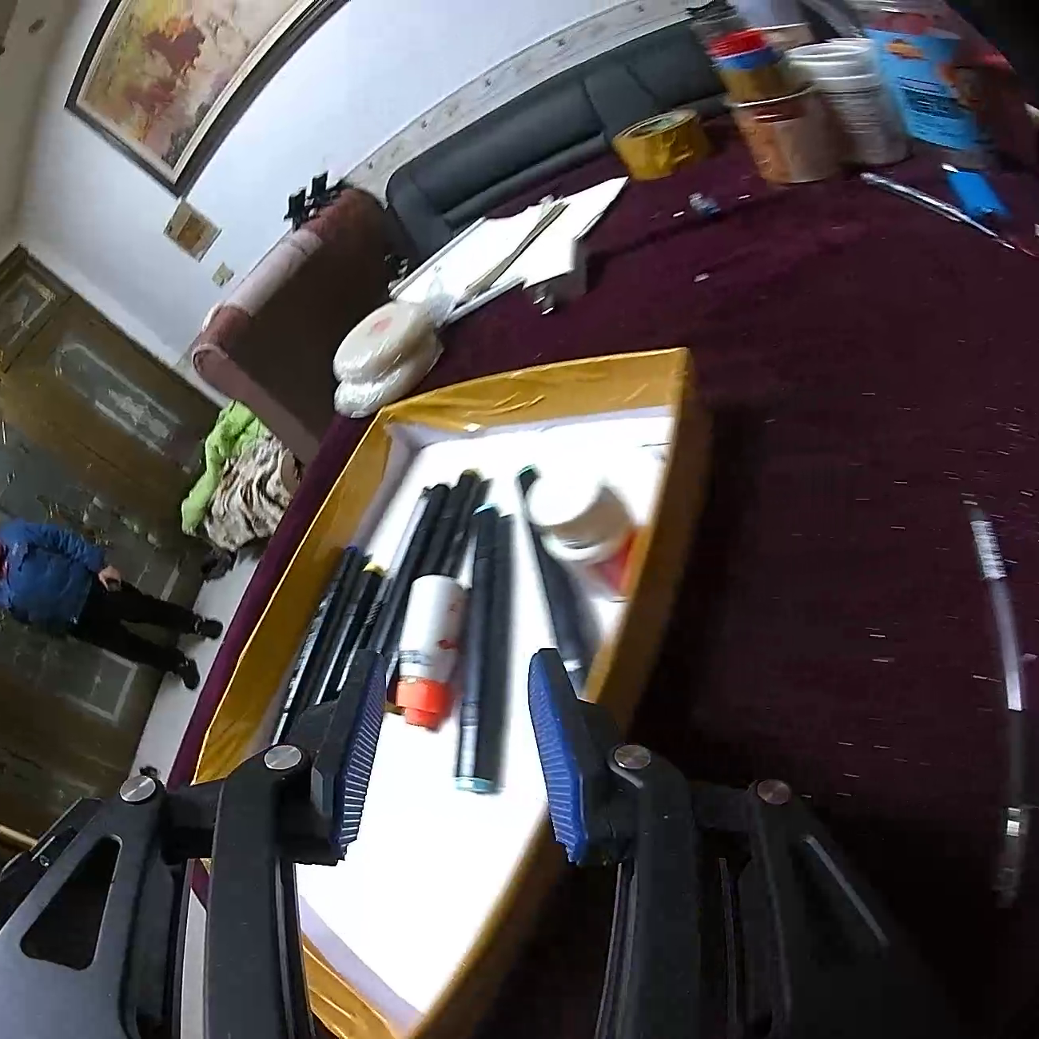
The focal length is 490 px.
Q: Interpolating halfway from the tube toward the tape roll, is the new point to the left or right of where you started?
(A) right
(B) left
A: A
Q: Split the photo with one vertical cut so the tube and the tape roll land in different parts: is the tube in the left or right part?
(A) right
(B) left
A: B
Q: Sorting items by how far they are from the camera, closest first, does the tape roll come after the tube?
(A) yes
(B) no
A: A
